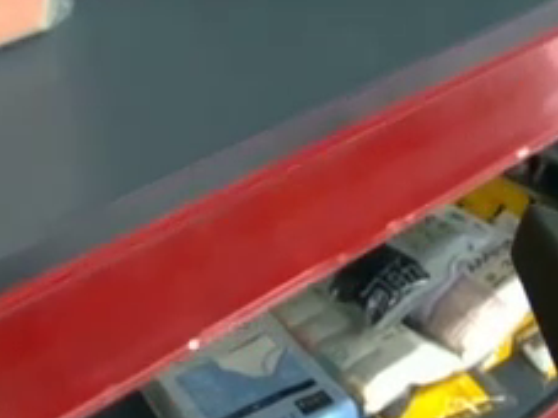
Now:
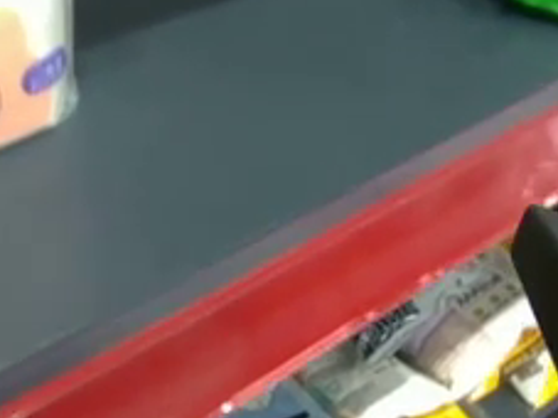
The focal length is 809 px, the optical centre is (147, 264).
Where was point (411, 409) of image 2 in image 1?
[422, 376]
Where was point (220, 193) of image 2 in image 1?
[225, 90]
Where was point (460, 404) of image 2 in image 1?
[472, 372]
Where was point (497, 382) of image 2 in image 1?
[510, 350]
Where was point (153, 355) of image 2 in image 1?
[153, 254]
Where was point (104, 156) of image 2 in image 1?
[99, 57]
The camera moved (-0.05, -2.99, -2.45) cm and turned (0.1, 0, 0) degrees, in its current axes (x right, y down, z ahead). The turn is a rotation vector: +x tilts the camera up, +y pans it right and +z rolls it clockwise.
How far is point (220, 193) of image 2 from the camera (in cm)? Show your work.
In image 1: (225, 90)
Lens distortion: small
With the camera's turn undone = (225, 90) rotated by (-0.1, 0, 0) degrees = (225, 91)
Disparity in y = 91 - 193 = -102 px
Pixels from centre = 91 - 264 = -173 px
Depth = (focal length · move down - pixels from centre · move ahead) / disparity = (809 · (-2.99) - (-173) · (-2.45)) / (-102) = (-2418.91 - 423.85) / (-102) = -2842.76 / (-102) = 27.9 cm
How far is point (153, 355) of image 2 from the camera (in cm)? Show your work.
In image 1: (153, 254)
Lens distortion: small
With the camera's turn undone = (153, 254) rotated by (-0.1, 0, 0) degrees = (153, 255)
Disparity in y = 255 - 355 = -100 px
Pixels from centre = 255 - 264 = -9 px
Depth = (focal length · move down - pixels from centre · move ahead) / disparity = (809 · (-2.99) - (-9) · (-2.45)) / (-100) = (-2418.91 - 22.05) / (-100) = -2440.96 / (-100) = 24.4 cm
